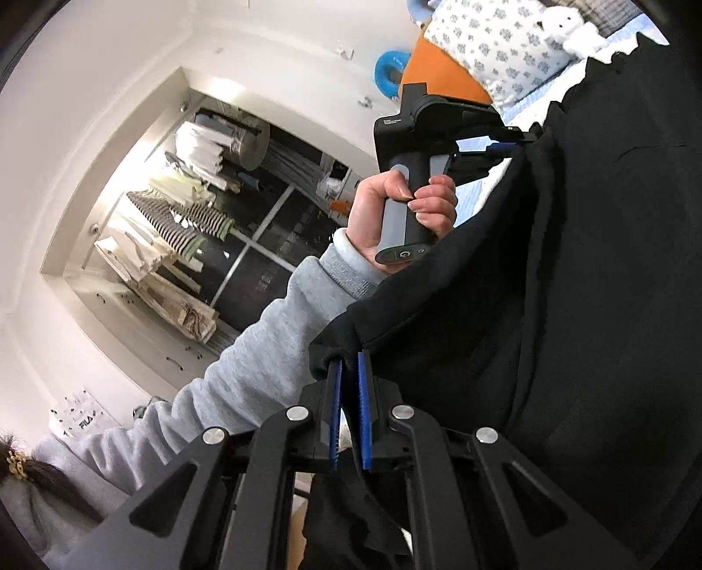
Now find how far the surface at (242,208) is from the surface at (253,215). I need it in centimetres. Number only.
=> 15.0
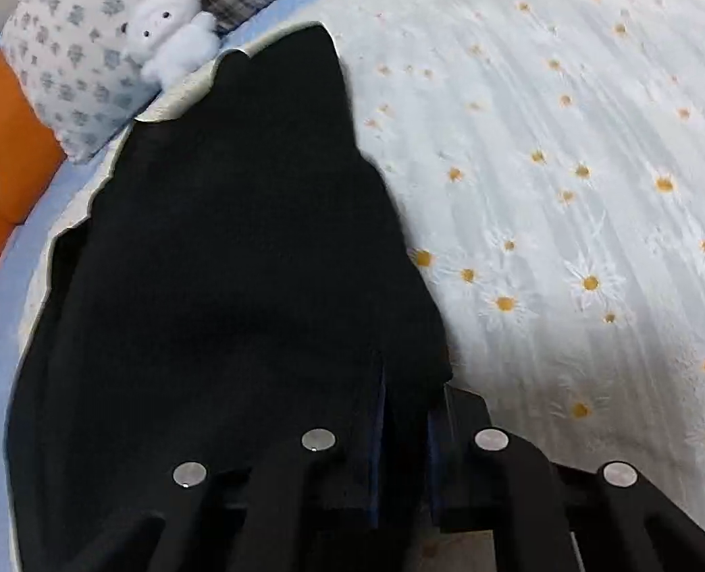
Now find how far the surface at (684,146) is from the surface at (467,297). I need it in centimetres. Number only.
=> 8.8
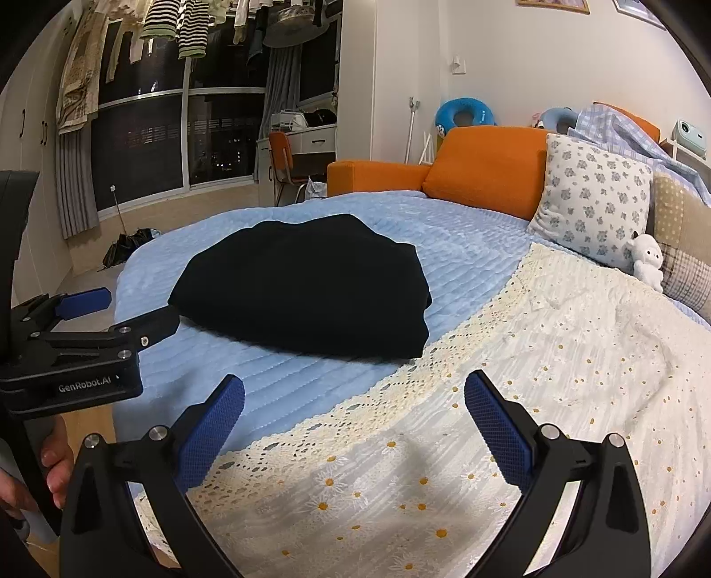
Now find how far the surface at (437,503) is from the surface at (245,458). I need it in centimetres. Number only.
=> 12.1
